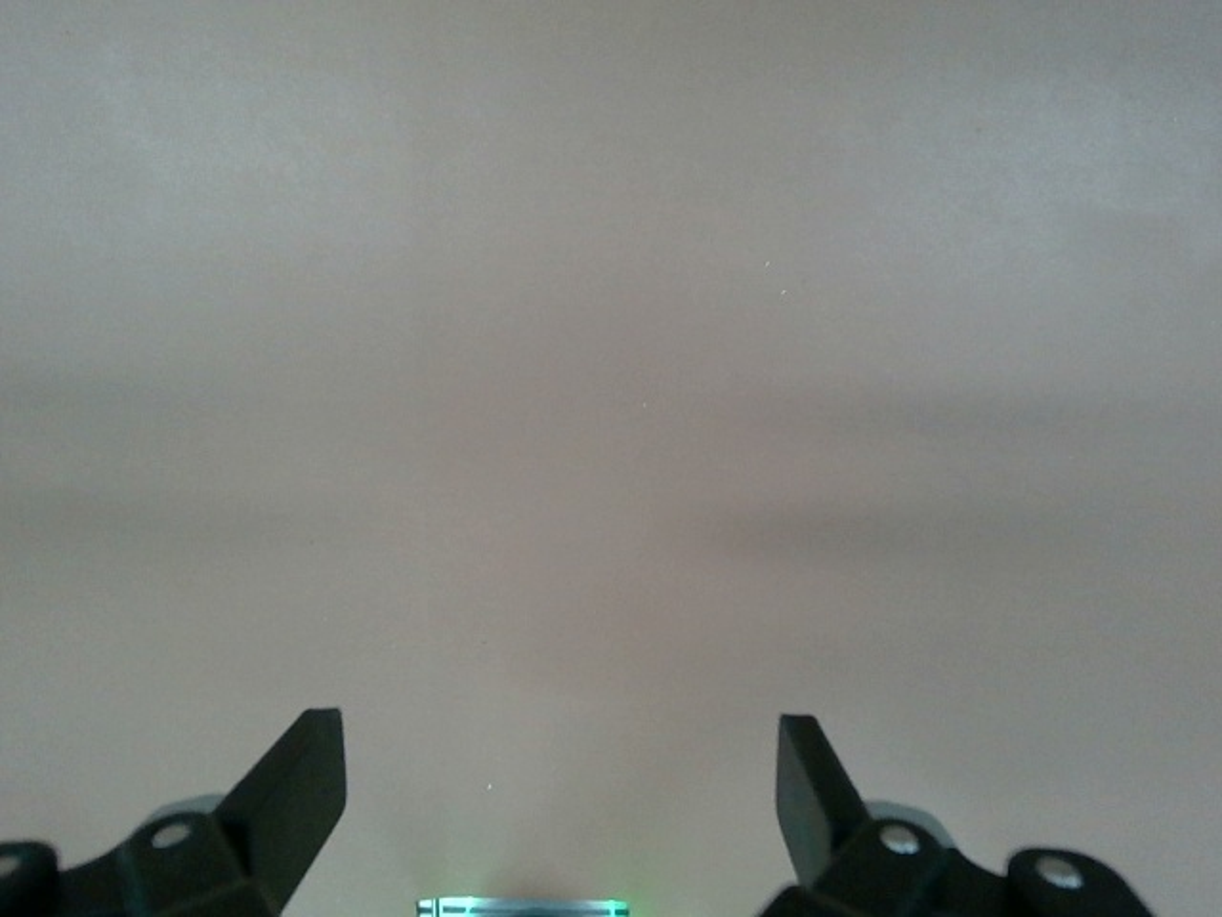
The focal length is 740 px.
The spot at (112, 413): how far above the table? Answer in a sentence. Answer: Measured up from the table, the spot at (112, 413) is at 0 millimetres.
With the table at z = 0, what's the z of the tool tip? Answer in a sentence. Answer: To bring its tips level with the table, the hand must descend 392 millimetres.
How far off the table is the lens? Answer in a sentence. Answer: The lens's height over the table is 532 millimetres.
